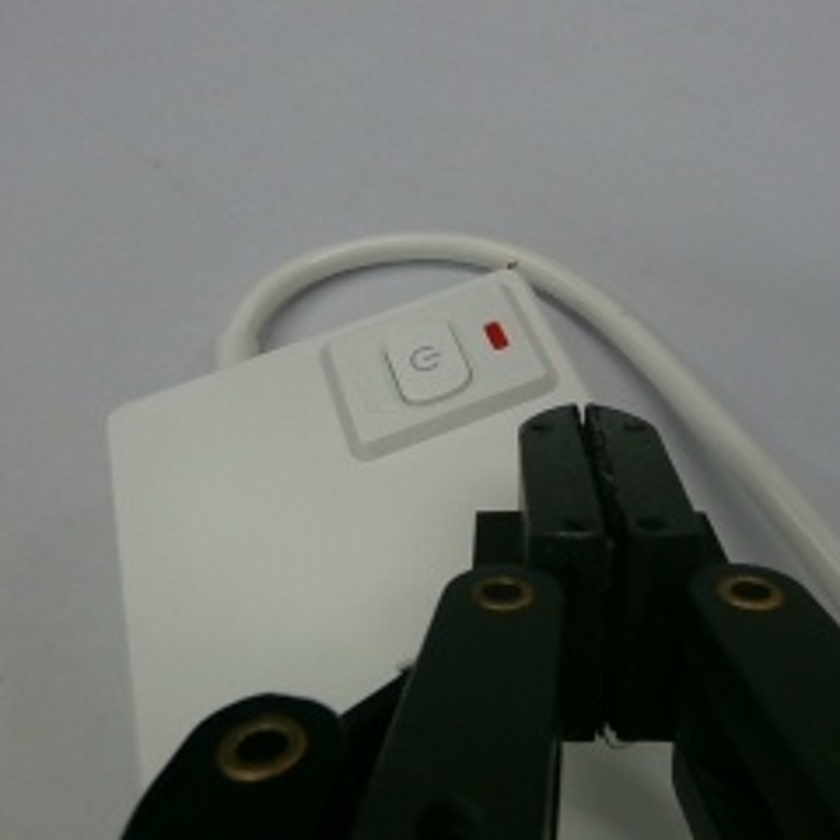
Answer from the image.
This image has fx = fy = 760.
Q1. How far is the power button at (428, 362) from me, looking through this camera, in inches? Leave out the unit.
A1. 5.5

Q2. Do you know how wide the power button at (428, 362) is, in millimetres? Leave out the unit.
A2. 13

